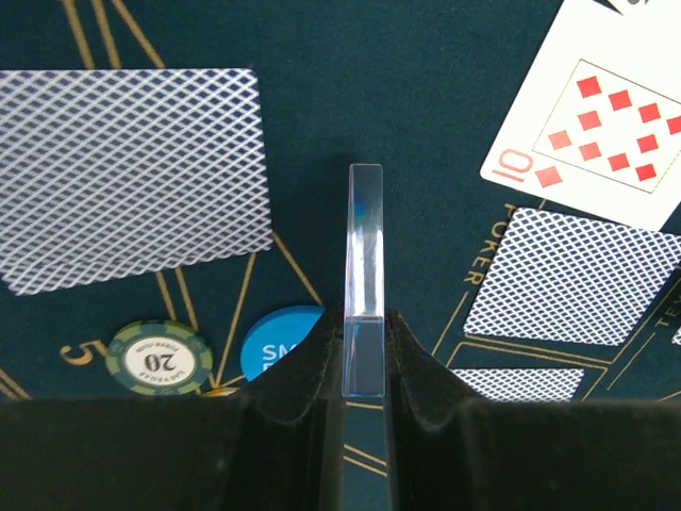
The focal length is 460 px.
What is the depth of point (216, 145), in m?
0.145
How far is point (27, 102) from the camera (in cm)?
13.0
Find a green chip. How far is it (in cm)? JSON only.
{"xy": [159, 361], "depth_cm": 18.4}
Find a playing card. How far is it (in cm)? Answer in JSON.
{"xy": [619, 122], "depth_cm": 16.2}
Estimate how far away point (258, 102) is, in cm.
14.0
